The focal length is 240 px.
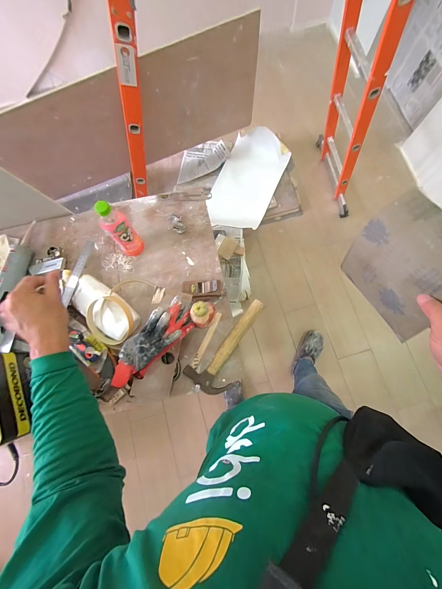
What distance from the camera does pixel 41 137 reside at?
3.920 feet

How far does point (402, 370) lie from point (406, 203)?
1.264 meters

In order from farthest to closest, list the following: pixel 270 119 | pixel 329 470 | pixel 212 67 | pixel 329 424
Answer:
pixel 270 119 > pixel 212 67 > pixel 329 424 > pixel 329 470

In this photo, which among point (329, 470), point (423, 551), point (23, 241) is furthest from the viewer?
point (23, 241)

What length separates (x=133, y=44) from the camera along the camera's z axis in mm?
652

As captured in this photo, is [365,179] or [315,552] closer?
[315,552]

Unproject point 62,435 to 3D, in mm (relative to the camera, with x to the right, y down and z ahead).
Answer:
(-228, 204, 361)

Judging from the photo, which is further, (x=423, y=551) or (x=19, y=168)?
(x=19, y=168)

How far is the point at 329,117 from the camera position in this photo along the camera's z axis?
1374mm

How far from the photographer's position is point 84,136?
1.311 m

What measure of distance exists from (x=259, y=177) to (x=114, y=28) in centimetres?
113.7

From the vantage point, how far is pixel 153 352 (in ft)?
1.906

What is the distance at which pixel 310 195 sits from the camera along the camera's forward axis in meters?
1.648

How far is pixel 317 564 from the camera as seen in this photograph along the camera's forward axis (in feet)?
0.565

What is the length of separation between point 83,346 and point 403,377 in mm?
1519

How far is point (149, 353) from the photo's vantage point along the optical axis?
57.8 cm

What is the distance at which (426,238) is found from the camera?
0.349 meters

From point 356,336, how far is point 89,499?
1491 mm

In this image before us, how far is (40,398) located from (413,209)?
0.645m

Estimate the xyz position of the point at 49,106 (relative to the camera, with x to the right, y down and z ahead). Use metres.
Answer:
(-0.757, -0.832, 1.098)

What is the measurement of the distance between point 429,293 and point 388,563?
33.4 centimetres

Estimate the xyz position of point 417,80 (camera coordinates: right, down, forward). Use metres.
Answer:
(1.287, -1.400, 1.529)

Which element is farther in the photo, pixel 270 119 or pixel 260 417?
pixel 270 119
